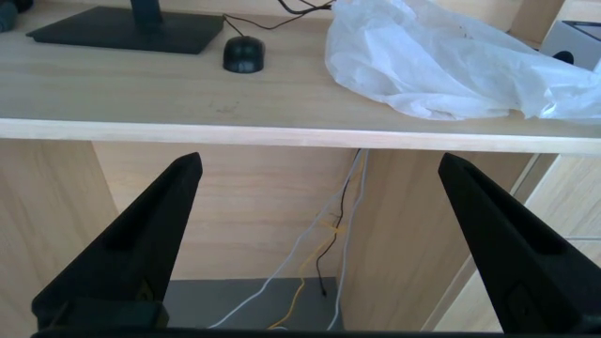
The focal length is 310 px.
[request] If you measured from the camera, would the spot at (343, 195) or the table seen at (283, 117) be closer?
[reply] The table seen at (283, 117)
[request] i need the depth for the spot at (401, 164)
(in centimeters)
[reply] Roughly 64.6 centimeters
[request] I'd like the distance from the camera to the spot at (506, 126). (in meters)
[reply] Roughly 0.300 meters
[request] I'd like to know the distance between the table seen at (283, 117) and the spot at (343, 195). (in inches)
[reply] Roughly 26.5 inches
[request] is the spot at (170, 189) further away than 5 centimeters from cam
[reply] Yes
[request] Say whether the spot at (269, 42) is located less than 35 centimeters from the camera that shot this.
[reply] No
